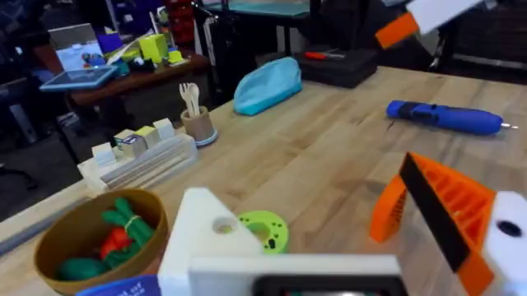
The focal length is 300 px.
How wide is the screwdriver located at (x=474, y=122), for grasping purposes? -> 1.8in
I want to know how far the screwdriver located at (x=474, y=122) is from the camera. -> 22.0in
